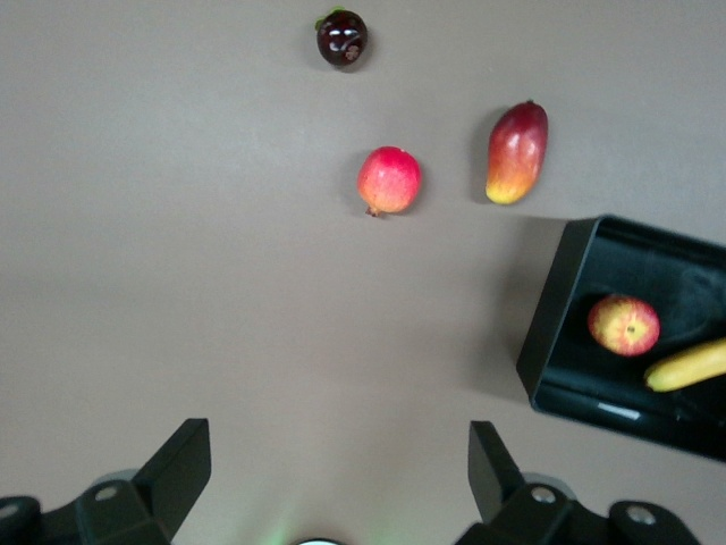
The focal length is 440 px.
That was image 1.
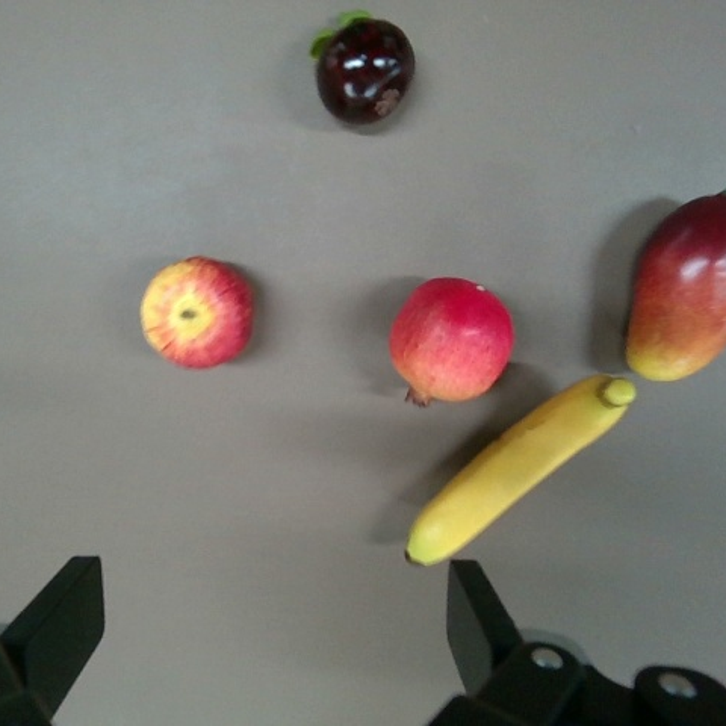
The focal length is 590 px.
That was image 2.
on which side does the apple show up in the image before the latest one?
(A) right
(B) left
(A)
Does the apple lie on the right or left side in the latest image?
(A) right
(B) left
(B)
